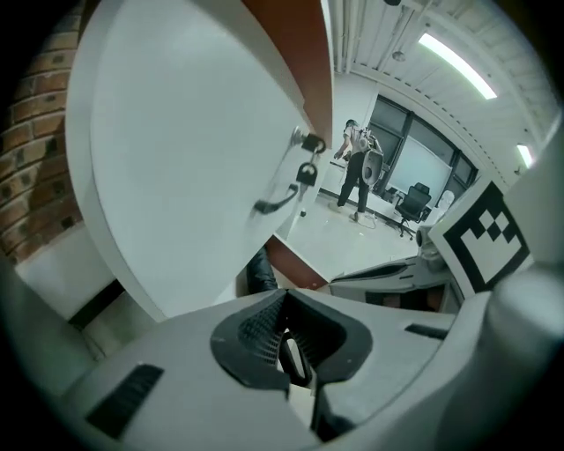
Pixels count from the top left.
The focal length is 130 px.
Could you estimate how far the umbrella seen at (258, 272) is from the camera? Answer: 292 mm.
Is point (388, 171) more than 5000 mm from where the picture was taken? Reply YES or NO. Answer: NO.
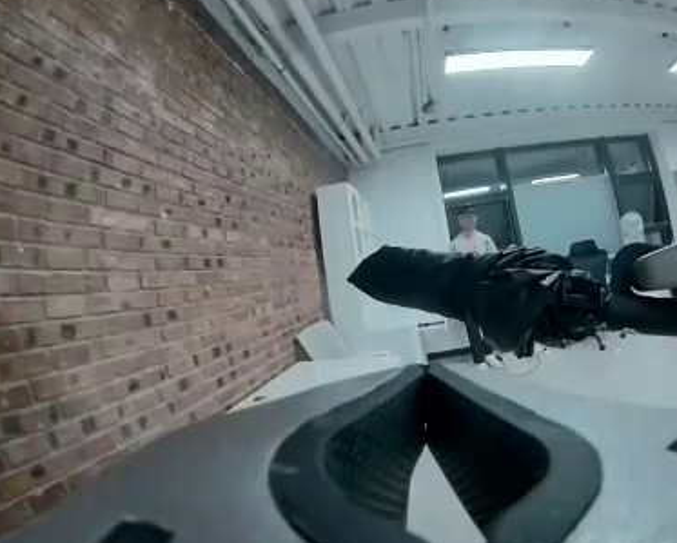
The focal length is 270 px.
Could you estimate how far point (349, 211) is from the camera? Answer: 2051 mm.
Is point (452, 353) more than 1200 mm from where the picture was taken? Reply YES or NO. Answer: YES.
